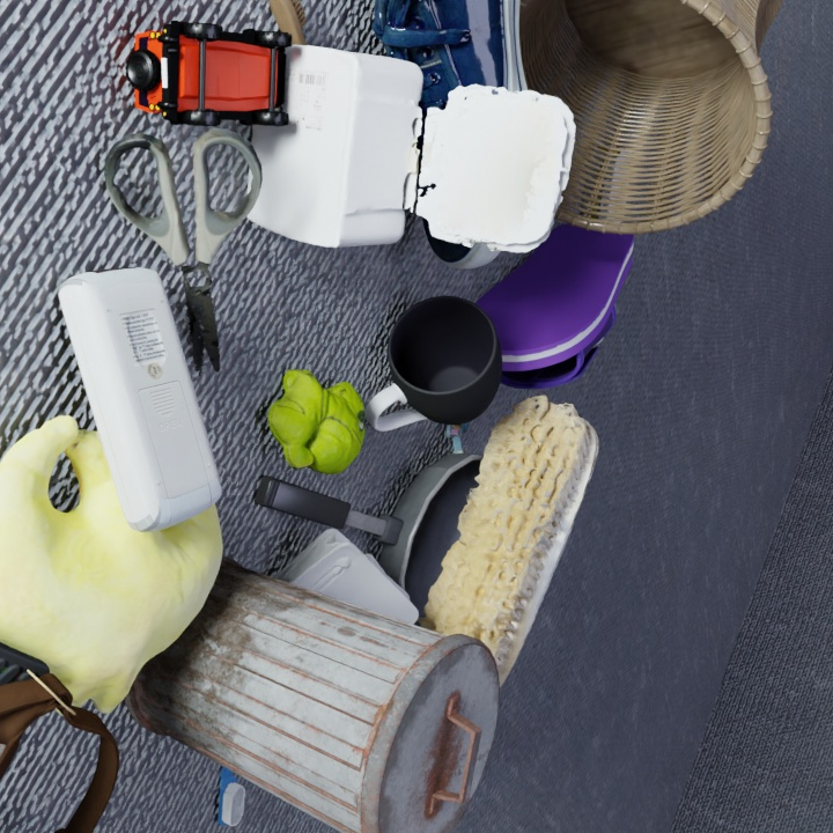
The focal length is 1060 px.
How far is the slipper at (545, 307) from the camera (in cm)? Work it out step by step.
Edge pixels: (502, 364), (634, 240)
Actual span parallel to the image plane ≈ 16.7 cm
Apparent span = √((634 - 502)² + (364 - 240)²) = 181 px
Distance from the camera = focal length · actual span / apparent span = 1060 · 16.7 / 181 = 97.8 cm
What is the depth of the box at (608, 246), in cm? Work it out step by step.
Edge pixels: (600, 142), (605, 335)
Actual span parallel to the image plane ≈ 20.4 cm
Apparent span = √((605 - 600)² + (335 - 142)²) = 193 px
Distance from the camera = focal length · actual span / apparent span = 1060 · 20.4 / 193 = 112.0 cm
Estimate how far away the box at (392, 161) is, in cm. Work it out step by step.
Edge pixels: (252, 136), (566, 184)
Actual span parallel to the image plane ≈ 17.7 cm
Apparent span = √((566 - 252)² + (184 - 136)²) = 318 px
Distance from the camera = focal length · actual span / apparent span = 1060 · 17.7 / 318 = 59.0 cm
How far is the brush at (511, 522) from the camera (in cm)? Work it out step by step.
Edge pixels: (563, 403), (473, 638)
Actual span parallel to the image plane ≈ 21.0 cm
Apparent span = √((563 - 473)² + (638 - 403)²) = 252 px
Distance from the camera = focal length · actual span / apparent span = 1060 · 21.0 / 252 = 88.3 cm
